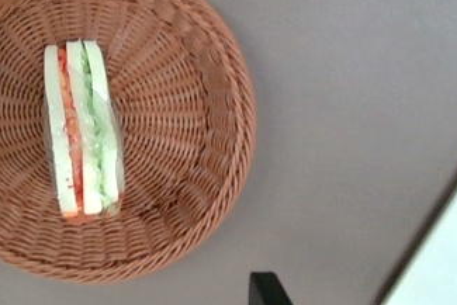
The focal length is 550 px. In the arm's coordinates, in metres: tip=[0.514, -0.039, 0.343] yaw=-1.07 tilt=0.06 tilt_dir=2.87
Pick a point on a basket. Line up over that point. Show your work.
Basket: at (179, 80)
Spot straight below the gripper: (160, 83)
Error right in the picture ≈ 0.017 m
Error up in the picture ≈ 0.002 m
Picture right, in the arm's axes = (cos(yaw), sin(yaw)) = (cos(-1.07), sin(-1.07)) = (0.480, -0.877)
Picture up, in the arm's axes = (-sin(yaw), cos(yaw)) = (0.877, 0.480)
Move = error right × picture right + error up × picture up = 0.017 × (0.480, -0.877) + 0.002 × (0.877, 0.480) = (0.010, -0.014) m
Goal = tip + move = (0.514, -0.039) + (0.010, -0.014) = (0.524, -0.053) m
Length of the move = √(0.010² + (-0.014)²) = 0.017 m
Lined up already (within 0.02 m)? 0.017 < 0.02, so yes
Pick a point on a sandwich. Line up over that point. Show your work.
Sandwich: at (89, 174)
Spot straight below the gripper: (160, 83)
Error right in the picture ≈ -0.050 m
Error up in the picture ≈ -0.054 m
Picture right, in the arm's axes = (cos(yaw), sin(yaw)) = (cos(-1.07), sin(-1.07)) = (0.480, -0.877)
Picture up, in the arm's axes = (-sin(yaw), cos(yaw)) = (0.877, 0.480)
Move = error right × picture right + error up × picture up = -0.050 × (0.480, -0.877) + (-0.054) × (0.877, 0.480) = (-0.071, 0.018) m
Goal = tip + move = (0.514, -0.039) + (-0.071, 0.018) = (0.443, -0.021) m
Length of the move = √((-0.071)² + 0.018²) = 0.073 m
Lined up already (within 0.02 m)? 0.073 ≥ 0.02, so no
